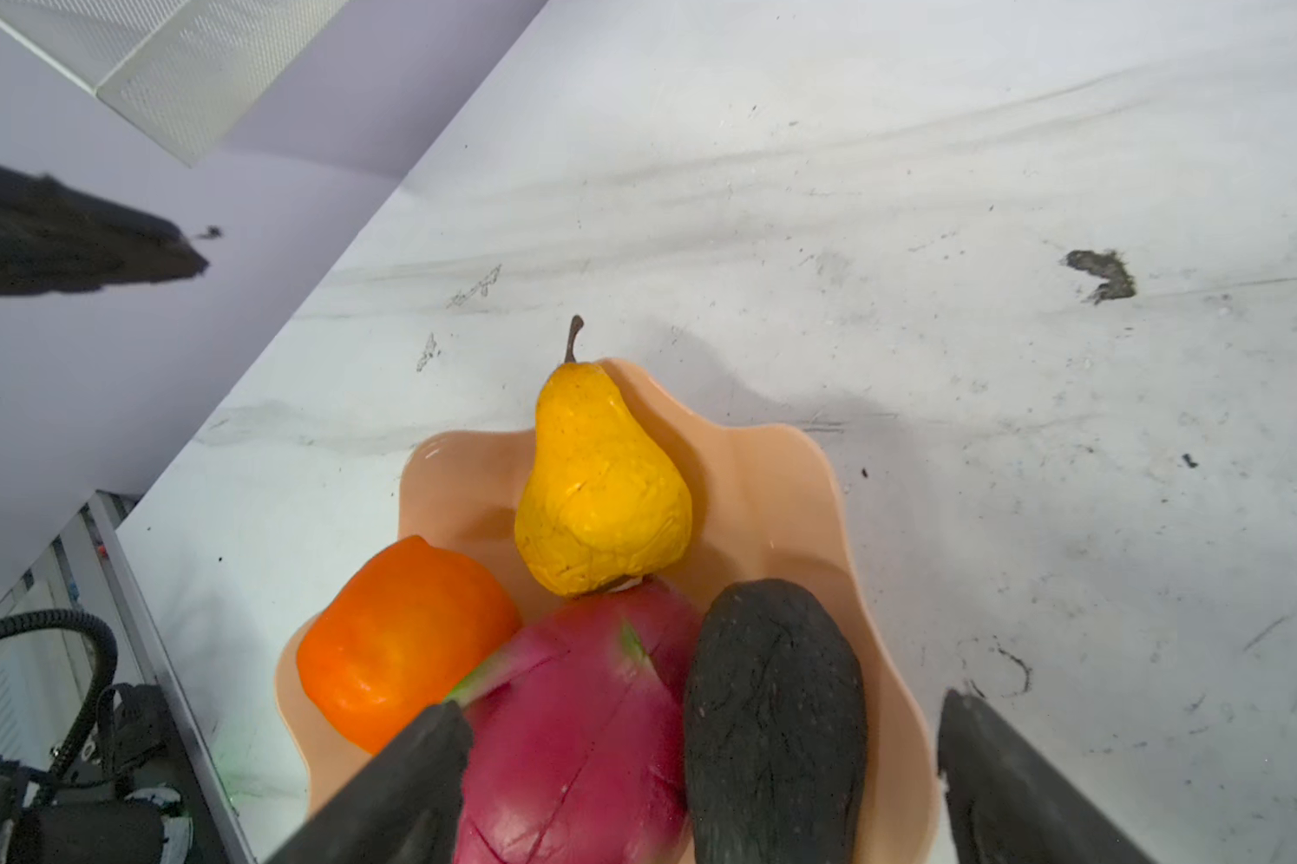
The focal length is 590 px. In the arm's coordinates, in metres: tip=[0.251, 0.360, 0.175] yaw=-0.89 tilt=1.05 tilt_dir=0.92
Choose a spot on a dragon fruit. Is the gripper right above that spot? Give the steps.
Dragon fruit: pixel (575, 804)
Going straight down, the gripper lands at: (796, 740)
Gap right in the picture: about -0.063 m
Gap up in the picture: about -0.014 m
Picture right, in the arm's axes = (cos(yaw), sin(yaw)) = (cos(-0.89), sin(-0.89)) = (0.629, -0.777)
Picture up, in the arm's axes = (-sin(yaw), cos(yaw)) = (0.777, 0.629)
Move = gap right * picture right + gap up * picture up = -0.063 * (0.629, -0.777) + (-0.014) * (0.777, 0.629) = (-0.051, 0.040) m
New position = tip + move = (0.251, 0.360) + (-0.051, 0.040) = (0.200, 0.400) m
Distance to move = sqrt((-0.051)^2 + 0.040^2) = 0.065 m
Lined up (within 0.02 m)? 0.065 >= 0.02, so no
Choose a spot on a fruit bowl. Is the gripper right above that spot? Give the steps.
Fruit bowl: pixel (760, 474)
Going straight down, the gripper lands at: (796, 740)
Gap right in the picture: about -0.012 m
Gap up in the picture: about 0.083 m
Picture right, in the arm's axes = (cos(yaw), sin(yaw)) = (cos(-0.89), sin(-0.89)) = (0.629, -0.777)
Picture up, in the arm's axes = (-sin(yaw), cos(yaw)) = (0.777, 0.629)
Move = gap right * picture right + gap up * picture up = -0.012 * (0.629, -0.777) + 0.083 * (0.777, 0.629) = (0.057, 0.062) m
New position = tip + move = (0.251, 0.360) + (0.057, 0.062) = (0.308, 0.422) m
Distance to move = sqrt(0.057^2 + 0.062^2) = 0.084 m
Lined up (within 0.02 m)? 0.084 >= 0.02, so no
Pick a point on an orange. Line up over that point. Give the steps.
Orange: pixel (419, 619)
Going straight down, the gripper lands at: (796, 740)
Gap right in the picture: about -0.133 m
Gap up in the picture: about 0.037 m
Picture right, in the arm's axes = (cos(yaw), sin(yaw)) = (cos(-0.89), sin(-0.89)) = (0.629, -0.777)
Picture up, in the arm's axes = (-sin(yaw), cos(yaw)) = (0.777, 0.629)
Move = gap right * picture right + gap up * picture up = -0.133 * (0.629, -0.777) + 0.037 * (0.777, 0.629) = (-0.055, 0.127) m
New position = tip + move = (0.251, 0.360) + (-0.055, 0.127) = (0.196, 0.487) m
Distance to move = sqrt((-0.055)^2 + 0.127^2) = 0.138 m
Lined up before the move (within 0.02 m)? 0.138 >= 0.02, so no
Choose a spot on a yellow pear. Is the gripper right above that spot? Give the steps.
Yellow pear: pixel (604, 518)
Going straight down, the gripper lands at: (796, 740)
Gap right in the picture: about -0.062 m
Gap up in the picture: about 0.065 m
Picture right, in the arm's axes = (cos(yaw), sin(yaw)) = (cos(-0.89), sin(-0.89)) = (0.629, -0.777)
Picture up, in the arm's axes = (-sin(yaw), cos(yaw)) = (0.777, 0.629)
Move = gap right * picture right + gap up * picture up = -0.062 * (0.629, -0.777) + 0.065 * (0.777, 0.629) = (0.012, 0.089) m
New position = tip + move = (0.251, 0.360) + (0.012, 0.089) = (0.263, 0.449) m
Distance to move = sqrt(0.012^2 + 0.089^2) = 0.090 m
Lined up (within 0.02 m)? 0.090 >= 0.02, so no
